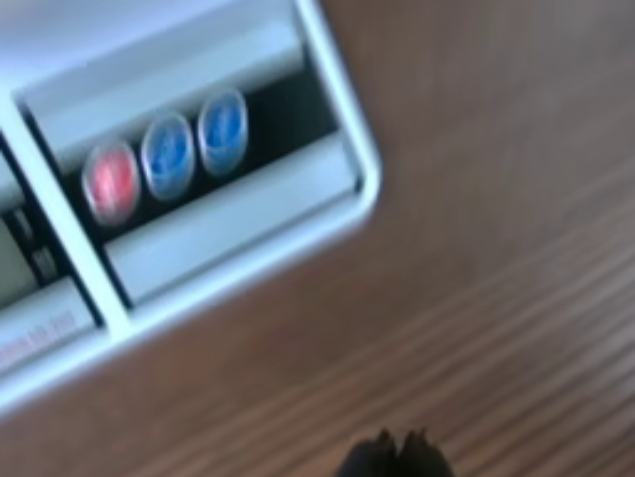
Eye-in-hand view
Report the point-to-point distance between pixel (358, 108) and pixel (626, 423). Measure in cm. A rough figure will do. 14
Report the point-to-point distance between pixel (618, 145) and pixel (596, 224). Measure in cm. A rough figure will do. 3
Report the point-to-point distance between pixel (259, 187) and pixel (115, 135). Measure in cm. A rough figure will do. 4
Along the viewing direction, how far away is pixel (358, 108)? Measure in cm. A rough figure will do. 23
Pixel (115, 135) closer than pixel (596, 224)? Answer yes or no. yes
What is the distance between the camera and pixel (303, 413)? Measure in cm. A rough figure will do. 23
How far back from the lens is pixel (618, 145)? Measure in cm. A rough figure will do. 25
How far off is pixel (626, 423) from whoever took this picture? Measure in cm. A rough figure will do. 27
